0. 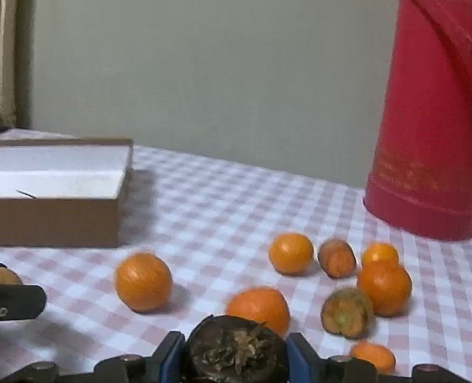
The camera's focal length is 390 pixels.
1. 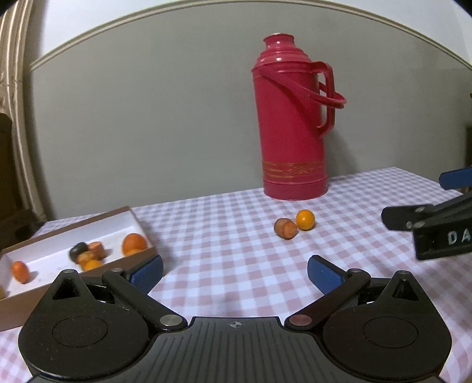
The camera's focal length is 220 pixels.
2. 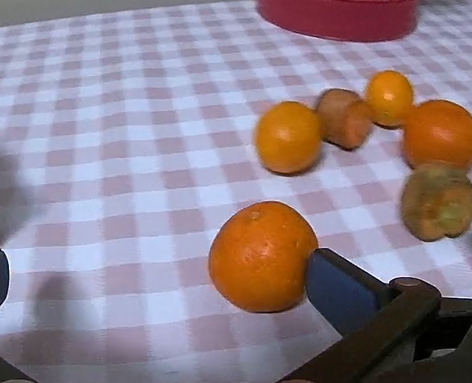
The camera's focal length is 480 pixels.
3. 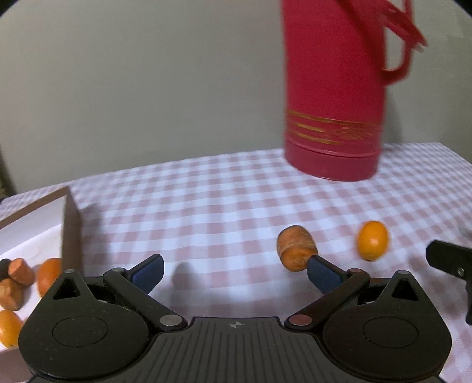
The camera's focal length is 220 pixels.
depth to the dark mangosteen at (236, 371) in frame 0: 117 millimetres
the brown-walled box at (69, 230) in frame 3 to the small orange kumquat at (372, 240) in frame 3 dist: 273 millimetres
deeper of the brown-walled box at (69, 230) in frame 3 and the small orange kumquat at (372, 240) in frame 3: The brown-walled box
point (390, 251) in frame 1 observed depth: 238 millimetres
